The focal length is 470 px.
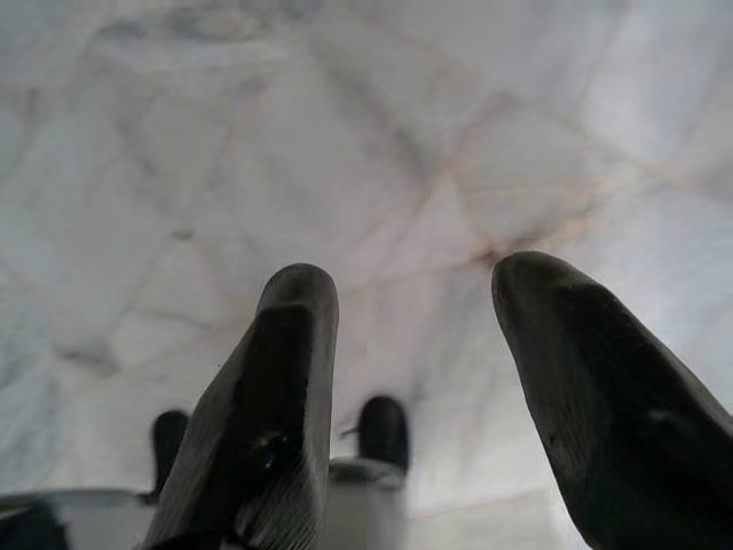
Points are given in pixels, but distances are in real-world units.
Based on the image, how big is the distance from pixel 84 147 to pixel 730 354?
41.30 inches

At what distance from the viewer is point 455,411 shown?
0.614 m

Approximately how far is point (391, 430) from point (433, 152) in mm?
387

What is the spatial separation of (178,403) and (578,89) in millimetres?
725

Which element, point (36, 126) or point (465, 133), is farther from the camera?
point (36, 126)

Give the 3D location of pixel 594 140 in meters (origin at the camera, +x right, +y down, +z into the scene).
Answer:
(0.316, -0.181, 0.637)

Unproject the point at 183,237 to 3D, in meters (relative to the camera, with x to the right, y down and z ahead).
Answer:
(-0.285, -0.053, 0.725)

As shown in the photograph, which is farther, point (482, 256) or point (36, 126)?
point (36, 126)

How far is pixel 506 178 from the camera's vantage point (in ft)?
2.116

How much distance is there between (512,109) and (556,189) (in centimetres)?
13.2

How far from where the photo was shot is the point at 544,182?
25.09 inches

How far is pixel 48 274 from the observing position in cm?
78.7

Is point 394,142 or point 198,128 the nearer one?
point 394,142

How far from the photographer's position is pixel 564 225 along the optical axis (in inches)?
24.71

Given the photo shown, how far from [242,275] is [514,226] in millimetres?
393

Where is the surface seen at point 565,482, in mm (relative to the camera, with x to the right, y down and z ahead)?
(31, 33, 73)

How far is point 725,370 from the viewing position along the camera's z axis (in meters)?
0.589

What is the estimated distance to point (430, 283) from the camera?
2.101ft

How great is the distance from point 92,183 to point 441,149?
60.6cm

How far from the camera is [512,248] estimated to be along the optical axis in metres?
0.634

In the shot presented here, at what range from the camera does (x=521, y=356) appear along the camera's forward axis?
0.088 meters
